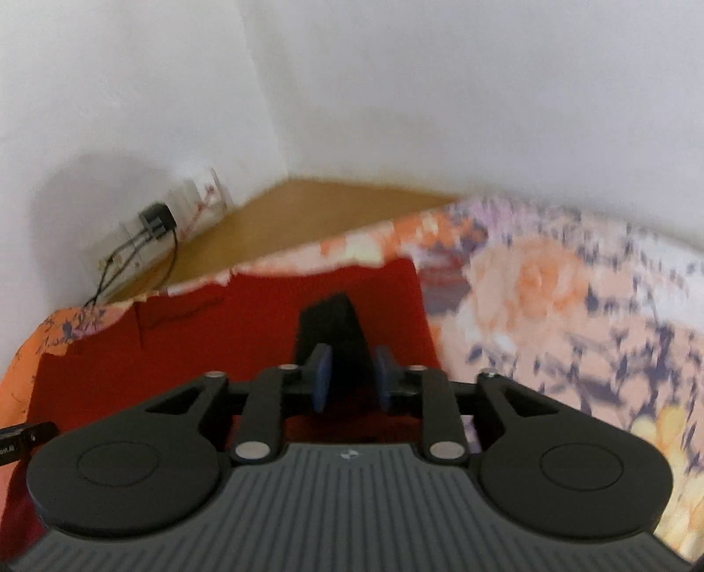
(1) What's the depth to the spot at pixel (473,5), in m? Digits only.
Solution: 0.255
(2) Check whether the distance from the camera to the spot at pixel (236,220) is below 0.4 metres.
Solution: nope
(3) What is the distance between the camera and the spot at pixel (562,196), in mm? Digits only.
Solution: 330
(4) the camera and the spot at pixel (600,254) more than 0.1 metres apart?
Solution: yep
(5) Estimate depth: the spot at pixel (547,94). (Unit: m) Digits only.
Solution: 0.273
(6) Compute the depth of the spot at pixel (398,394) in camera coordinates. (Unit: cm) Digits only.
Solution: 9.1
